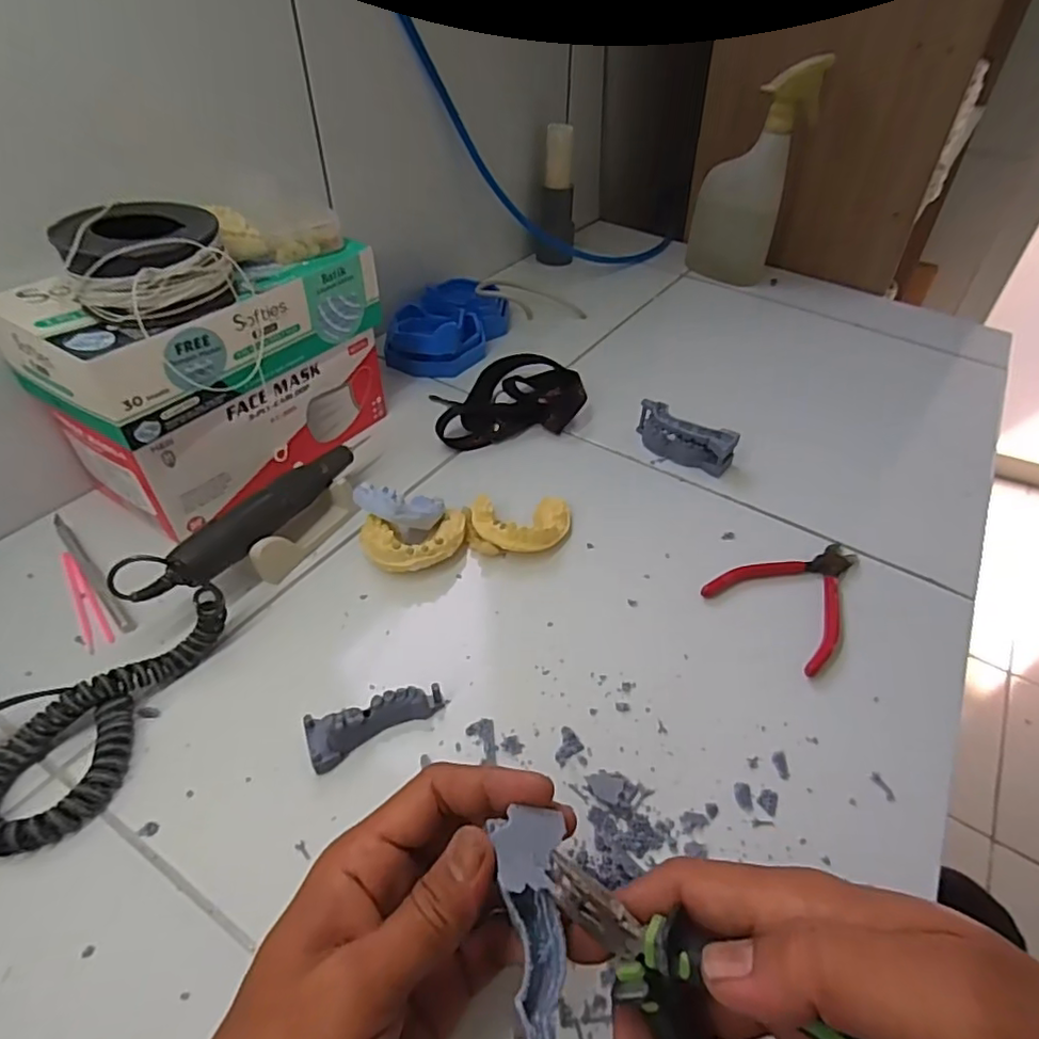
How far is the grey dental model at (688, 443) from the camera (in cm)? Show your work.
Endpoints: (638, 421), (732, 459)
Physical size ≈ 8.7 cm
Size in pixels = √((732 - 638)² + (459 - 421)²) = 101 px
Focal length ≈ 620 px
Depth = focal length × physical size / size in pixels = 620 × 8.7 / 101 = 53.4 cm
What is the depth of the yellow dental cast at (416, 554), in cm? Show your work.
Endpoints: (359, 539), (468, 530)
Physical size ≈ 7.6 cm
Size in pixels = √((468 - 359)² + (539 - 530)²) = 109 px
Depth = focal length × physical size / size in pixels = 620 × 7.6 / 109 = 43.2 cm
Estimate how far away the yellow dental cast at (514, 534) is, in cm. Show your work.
Endpoints: (468, 523), (572, 524)
Physical size ≈ 7.5 cm
Size in pixels = √((572 - 468)² + (524 - 523)²) = 104 px
Depth = focal length × physical size / size in pixels = 620 × 7.5 / 104 = 44.7 cm
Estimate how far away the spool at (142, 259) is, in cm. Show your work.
Endpoints: (62, 266), (237, 266)
Physical size ≈ 10.1 cm
Size in pixels = 237 - 62 = 175 px
Depth = focal length × physical size / size in pixels = 620 × 10.1 / 175 = 35.8 cm
